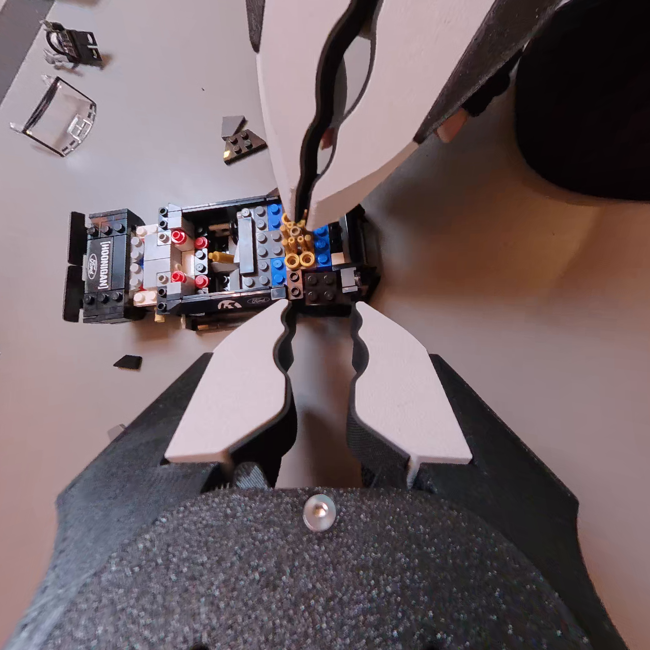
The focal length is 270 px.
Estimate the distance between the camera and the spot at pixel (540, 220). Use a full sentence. Measured from the camera, the spot at pixel (540, 220) is 16.0 centimetres away.
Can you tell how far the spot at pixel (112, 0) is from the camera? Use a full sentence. From the lens, the spot at pixel (112, 0) is about 22.1 centimetres away.
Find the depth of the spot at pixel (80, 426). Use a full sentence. Along the camera's viewing axis, the spot at pixel (80, 426) is 16.6 centimetres out.
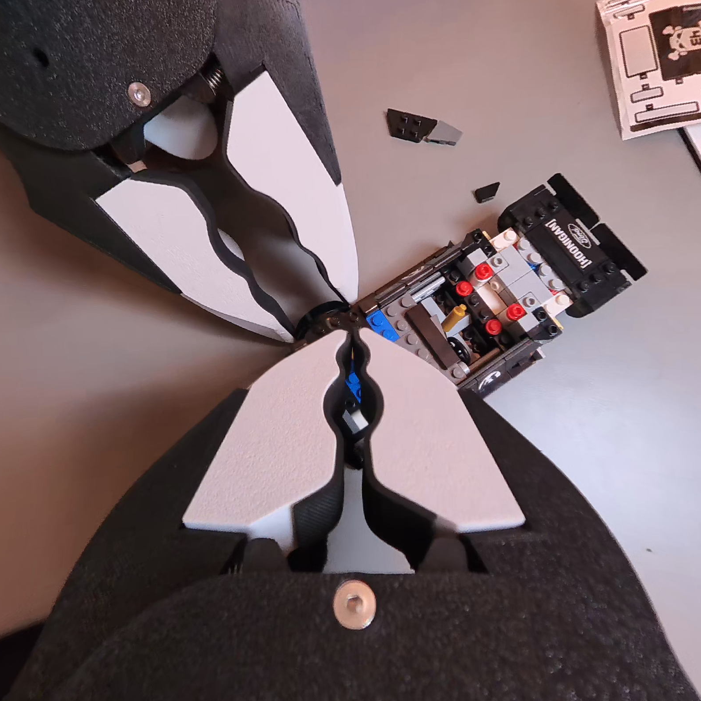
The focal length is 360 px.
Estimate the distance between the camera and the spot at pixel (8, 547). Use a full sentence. Measured from the camera, the spot at pixel (8, 547) is 16.6 centimetres away.
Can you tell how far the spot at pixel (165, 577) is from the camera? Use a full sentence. From the lens, the spot at pixel (165, 577) is about 5.6 centimetres away.
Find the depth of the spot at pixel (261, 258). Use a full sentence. Along the camera's viewing axis, the spot at pixel (261, 258) is 19.8 centimetres out.
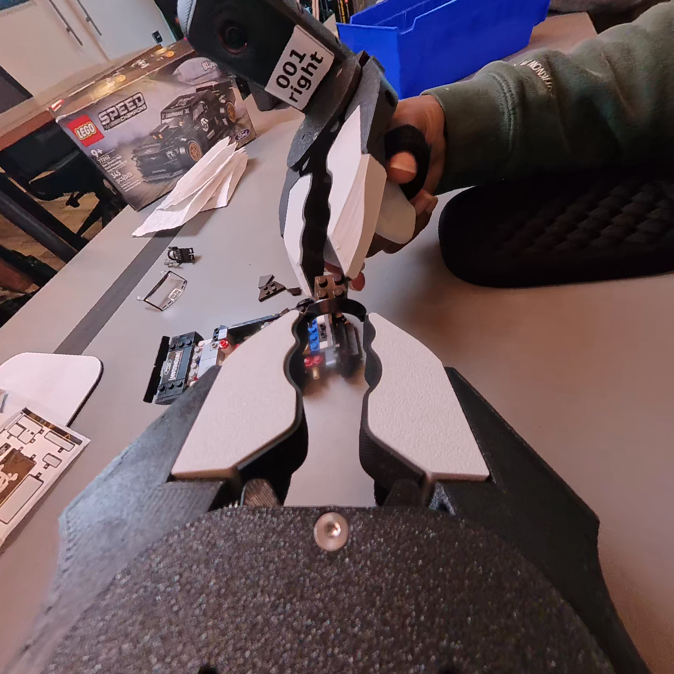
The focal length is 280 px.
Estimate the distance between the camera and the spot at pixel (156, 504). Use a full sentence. Measured from the camera, the spot at pixel (156, 504) is 5.6 centimetres away.
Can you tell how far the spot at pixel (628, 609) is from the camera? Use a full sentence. From the lens, the spot at pixel (628, 609) is about 12.7 centimetres away.
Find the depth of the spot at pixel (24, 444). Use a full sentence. Along the camera's viewing axis, the spot at pixel (24, 444) is 24.8 centimetres out.
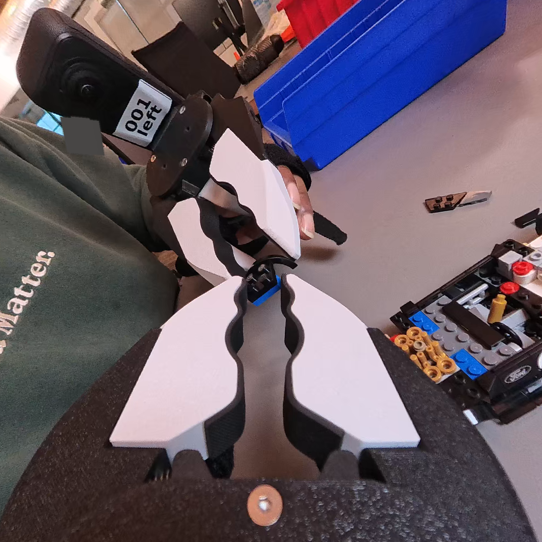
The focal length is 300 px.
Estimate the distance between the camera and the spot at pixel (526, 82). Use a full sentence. Measured from the camera, the spot at pixel (526, 82) is 30.6 centimetres away.
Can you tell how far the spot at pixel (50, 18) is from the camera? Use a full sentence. From the lens, the spot at pixel (50, 18) is about 15.0 centimetres away.
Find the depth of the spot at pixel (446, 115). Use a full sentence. Along the camera's viewing axis, the spot at pixel (446, 115) is 34.7 centimetres out.
